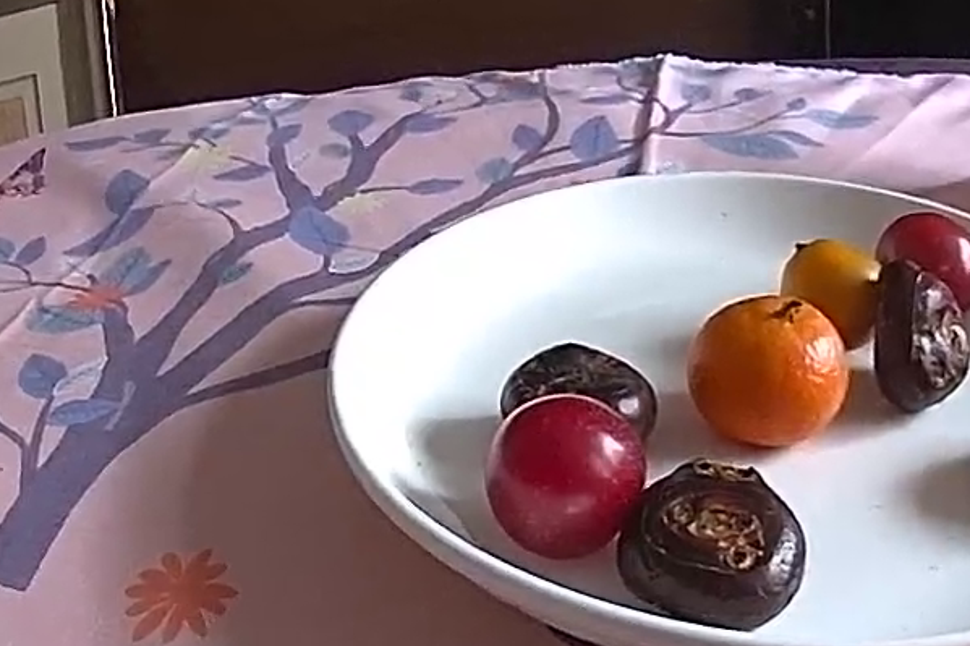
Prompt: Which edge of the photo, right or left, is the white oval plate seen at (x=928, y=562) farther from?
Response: Left

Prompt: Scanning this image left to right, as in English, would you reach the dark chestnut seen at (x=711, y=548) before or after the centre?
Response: After

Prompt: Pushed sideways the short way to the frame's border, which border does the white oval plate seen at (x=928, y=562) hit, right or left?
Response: Right

